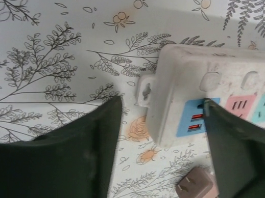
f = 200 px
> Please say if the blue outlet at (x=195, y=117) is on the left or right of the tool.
right
